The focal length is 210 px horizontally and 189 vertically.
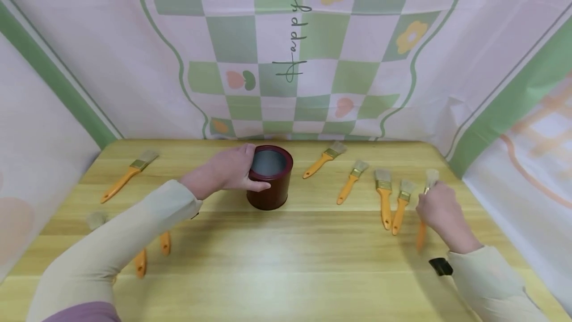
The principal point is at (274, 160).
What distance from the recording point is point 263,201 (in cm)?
49.4

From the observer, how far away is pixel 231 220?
47.6 cm

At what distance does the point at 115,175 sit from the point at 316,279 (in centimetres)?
54.2

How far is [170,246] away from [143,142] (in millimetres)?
379

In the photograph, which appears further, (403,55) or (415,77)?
(415,77)

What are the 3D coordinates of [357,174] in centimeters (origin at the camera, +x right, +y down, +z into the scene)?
(22.4, 4.2, 57.9)

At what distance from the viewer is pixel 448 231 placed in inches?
12.71

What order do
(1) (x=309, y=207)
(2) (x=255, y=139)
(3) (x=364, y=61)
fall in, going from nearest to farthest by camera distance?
(3) (x=364, y=61)
(1) (x=309, y=207)
(2) (x=255, y=139)

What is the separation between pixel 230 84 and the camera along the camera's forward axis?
47.6 cm

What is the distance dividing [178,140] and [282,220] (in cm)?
42.7

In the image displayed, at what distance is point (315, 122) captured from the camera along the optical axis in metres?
0.622

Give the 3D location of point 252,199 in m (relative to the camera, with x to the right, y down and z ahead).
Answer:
(-0.053, 0.101, 0.502)

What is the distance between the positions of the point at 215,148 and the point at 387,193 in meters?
0.493

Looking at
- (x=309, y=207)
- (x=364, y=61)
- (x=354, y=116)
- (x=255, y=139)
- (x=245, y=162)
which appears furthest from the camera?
(x=255, y=139)

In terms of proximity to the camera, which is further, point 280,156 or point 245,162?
point 280,156

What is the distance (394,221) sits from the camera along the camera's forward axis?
486 mm

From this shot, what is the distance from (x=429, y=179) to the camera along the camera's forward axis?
1.410 ft

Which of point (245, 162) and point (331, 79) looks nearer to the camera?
point (245, 162)

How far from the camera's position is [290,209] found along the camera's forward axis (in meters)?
0.502

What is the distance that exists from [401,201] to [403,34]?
398mm

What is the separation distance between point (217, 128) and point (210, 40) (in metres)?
0.279

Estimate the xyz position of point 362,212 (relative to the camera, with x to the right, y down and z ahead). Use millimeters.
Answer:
(205, 135, 500)

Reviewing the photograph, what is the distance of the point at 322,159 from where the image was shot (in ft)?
2.005
